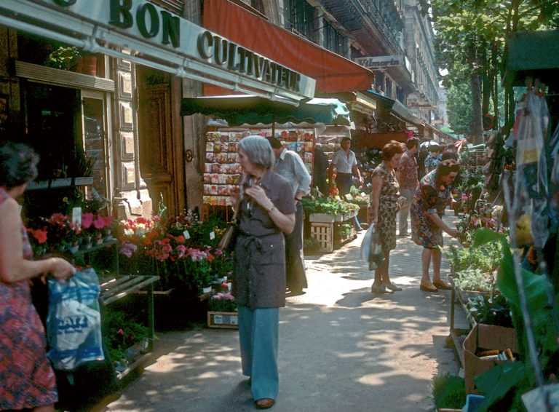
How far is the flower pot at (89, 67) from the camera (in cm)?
709.8
